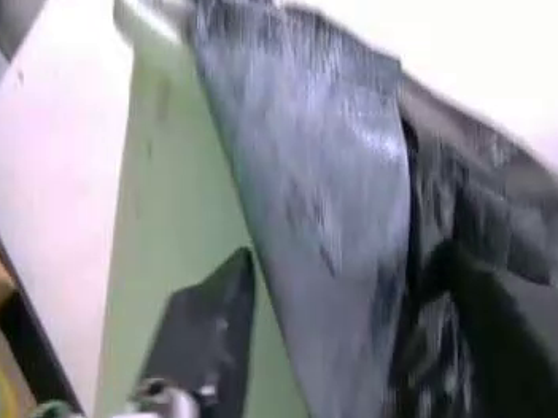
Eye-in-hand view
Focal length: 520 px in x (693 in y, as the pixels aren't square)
Which sits further from the lens, point (7,242) or point (11,0)?
Point (11,0).
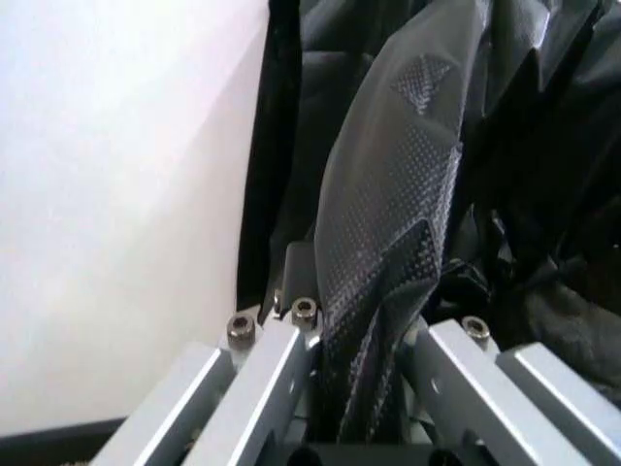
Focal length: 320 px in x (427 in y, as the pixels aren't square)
Which sits further from the lens, point (89,442) or point (350,263)?
Point (89,442).
